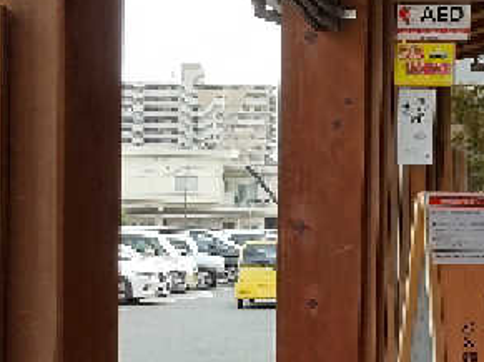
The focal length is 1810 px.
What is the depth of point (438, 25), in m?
6.059
